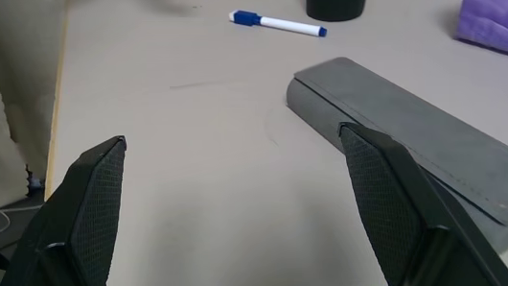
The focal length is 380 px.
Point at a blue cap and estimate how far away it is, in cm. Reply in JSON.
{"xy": [244, 18], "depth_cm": 41.7}
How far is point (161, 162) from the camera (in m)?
0.255
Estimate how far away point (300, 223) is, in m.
0.202
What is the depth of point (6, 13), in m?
1.065
